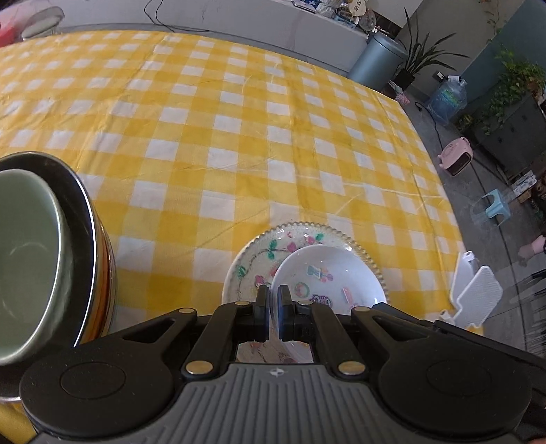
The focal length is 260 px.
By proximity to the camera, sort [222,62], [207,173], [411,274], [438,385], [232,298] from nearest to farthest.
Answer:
1. [438,385]
2. [232,298]
3. [207,173]
4. [411,274]
5. [222,62]

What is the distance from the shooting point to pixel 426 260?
0.292 meters

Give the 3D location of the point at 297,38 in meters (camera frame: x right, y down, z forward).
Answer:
(0.143, -1.123, 1.293)

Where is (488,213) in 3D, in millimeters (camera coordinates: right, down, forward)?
(1529, -75, 1373)

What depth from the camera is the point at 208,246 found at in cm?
20.6

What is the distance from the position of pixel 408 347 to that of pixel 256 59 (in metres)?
0.460

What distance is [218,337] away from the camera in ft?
0.244

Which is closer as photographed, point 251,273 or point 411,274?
point 251,273

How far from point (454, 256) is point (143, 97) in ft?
1.583

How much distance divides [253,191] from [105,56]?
33.3cm

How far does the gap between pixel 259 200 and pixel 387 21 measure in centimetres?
194.9

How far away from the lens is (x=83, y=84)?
0.239m

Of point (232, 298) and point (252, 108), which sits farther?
point (252, 108)

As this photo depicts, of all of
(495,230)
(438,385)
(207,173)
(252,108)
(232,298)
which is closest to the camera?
(438,385)

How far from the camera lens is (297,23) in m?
1.205

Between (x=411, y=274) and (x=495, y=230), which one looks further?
(x=495, y=230)

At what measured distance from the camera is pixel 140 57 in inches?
11.69

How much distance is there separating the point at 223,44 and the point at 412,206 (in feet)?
1.369

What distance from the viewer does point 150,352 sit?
0.202 feet

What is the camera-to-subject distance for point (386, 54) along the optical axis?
1.167 m

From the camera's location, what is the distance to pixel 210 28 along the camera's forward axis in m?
1.200

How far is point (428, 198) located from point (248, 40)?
1.442 meters

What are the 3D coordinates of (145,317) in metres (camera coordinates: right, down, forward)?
(-0.092, 0.068, 0.162)
